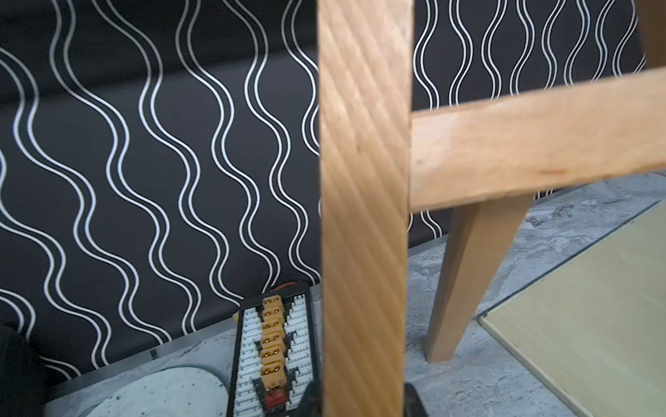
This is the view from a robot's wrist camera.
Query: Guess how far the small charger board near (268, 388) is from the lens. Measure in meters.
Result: About 0.247 metres
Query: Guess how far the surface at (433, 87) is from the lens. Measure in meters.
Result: About 0.336 metres
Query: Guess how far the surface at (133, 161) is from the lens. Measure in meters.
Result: About 0.281 metres
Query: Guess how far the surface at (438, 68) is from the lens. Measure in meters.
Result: About 0.330 metres
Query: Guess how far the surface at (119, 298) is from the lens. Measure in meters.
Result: About 0.321 metres
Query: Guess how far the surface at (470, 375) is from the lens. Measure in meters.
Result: About 0.243 metres
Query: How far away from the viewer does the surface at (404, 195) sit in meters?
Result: About 0.069 metres
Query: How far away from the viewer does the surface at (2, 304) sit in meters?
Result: About 0.297 metres
